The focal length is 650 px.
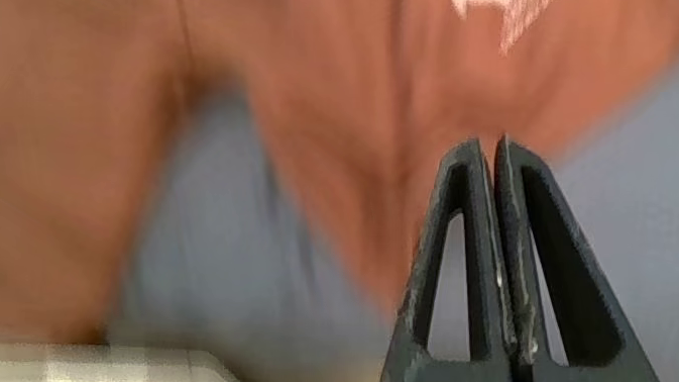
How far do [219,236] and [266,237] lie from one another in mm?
25

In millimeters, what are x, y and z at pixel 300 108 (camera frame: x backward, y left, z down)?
(-318, 18, -40)

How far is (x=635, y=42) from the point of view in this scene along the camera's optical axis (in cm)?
29.7

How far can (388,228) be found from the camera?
310mm

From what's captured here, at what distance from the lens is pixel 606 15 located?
0.30m

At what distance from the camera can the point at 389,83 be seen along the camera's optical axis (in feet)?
1.02

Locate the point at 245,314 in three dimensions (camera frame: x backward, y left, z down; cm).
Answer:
(-34.0, 4.6, 6.2)

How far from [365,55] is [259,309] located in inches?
5.40

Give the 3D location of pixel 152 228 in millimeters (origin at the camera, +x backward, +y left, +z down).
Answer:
(-348, 93, 19)

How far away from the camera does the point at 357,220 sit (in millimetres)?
311

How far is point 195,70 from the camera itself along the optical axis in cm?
34.6

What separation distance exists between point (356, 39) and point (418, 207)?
8.6cm

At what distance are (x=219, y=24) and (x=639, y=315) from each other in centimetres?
24.3

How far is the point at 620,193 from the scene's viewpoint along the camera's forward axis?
293 mm

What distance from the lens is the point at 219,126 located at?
0.34 m

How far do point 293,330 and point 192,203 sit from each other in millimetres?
82

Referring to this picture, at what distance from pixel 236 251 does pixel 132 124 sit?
0.09 m

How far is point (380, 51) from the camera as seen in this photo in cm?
31.2
